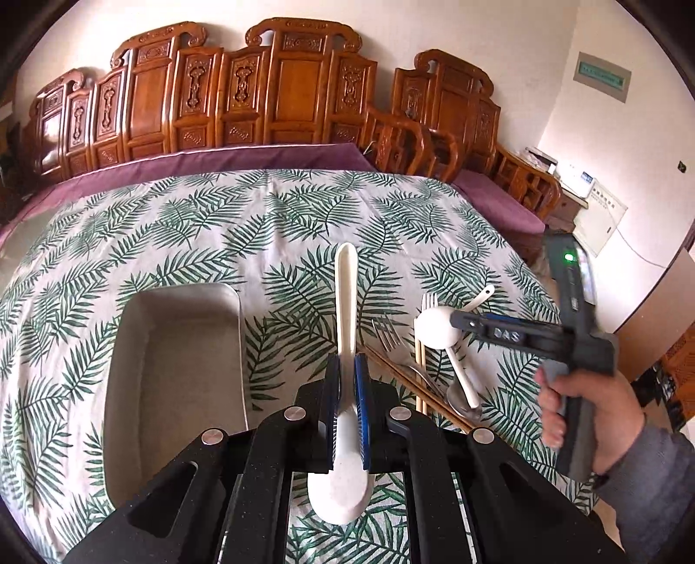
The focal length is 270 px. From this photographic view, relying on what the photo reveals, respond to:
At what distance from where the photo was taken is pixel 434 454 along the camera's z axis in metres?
0.061

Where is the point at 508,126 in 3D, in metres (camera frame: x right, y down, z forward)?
(1.029, -1.087, 1.225)

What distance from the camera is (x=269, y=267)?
1.085 ft

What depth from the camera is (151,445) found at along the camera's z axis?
15.5 centimetres

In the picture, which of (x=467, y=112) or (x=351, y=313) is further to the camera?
(x=467, y=112)

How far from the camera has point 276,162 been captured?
853mm

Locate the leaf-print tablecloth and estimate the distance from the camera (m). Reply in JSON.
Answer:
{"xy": [304, 226], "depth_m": 0.406}

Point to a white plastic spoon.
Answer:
(345, 311)

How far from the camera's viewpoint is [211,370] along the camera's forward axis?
0.221 meters

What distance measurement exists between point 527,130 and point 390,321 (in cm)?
192.3

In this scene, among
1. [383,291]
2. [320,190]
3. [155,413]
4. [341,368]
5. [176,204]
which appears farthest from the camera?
[320,190]

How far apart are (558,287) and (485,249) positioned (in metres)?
0.340

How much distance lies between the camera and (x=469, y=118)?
44.06 inches

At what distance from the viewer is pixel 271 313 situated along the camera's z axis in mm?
285

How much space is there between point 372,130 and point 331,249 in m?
0.920

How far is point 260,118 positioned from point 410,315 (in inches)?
43.17

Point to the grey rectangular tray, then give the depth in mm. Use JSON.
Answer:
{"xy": [130, 346], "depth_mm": 186}

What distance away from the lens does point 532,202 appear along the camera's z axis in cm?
106.3

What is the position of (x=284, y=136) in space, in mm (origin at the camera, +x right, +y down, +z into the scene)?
(-276, -702, 1010)

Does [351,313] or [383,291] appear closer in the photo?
[351,313]
